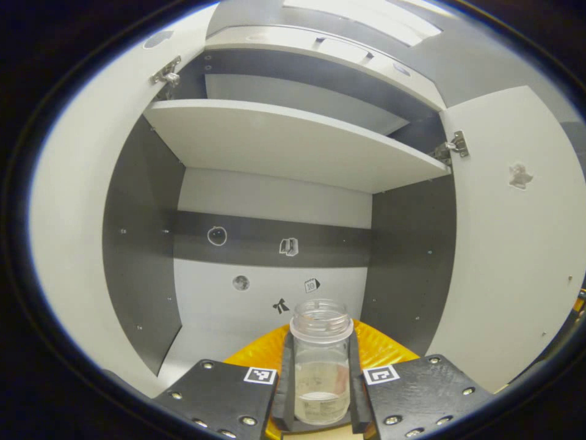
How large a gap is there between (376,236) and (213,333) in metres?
0.51

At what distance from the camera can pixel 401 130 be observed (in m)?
0.40

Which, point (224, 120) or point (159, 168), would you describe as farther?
point (159, 168)

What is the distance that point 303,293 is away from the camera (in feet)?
1.44

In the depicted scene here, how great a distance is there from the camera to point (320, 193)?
47.6 centimetres

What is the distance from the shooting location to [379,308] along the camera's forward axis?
0.40 metres

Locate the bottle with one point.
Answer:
(321, 366)

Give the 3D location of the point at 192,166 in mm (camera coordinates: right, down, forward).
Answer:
(-238, -140, 399)

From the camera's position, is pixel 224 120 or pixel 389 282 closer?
pixel 224 120

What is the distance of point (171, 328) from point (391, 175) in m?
0.60

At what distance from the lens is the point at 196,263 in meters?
0.39

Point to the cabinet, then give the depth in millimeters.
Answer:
[270,244], 431 millimeters

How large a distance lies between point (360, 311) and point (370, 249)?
0.21 meters

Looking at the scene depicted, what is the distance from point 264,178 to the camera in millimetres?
444

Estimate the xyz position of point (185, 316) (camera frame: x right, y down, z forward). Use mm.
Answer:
(-270, 257, 366)

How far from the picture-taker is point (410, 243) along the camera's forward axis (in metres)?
0.36

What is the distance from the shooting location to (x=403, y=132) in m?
0.40

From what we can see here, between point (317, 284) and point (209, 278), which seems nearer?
point (209, 278)

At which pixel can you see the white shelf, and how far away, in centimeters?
(294, 140), 27.9 centimeters

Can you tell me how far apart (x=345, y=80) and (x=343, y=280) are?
0.52 metres
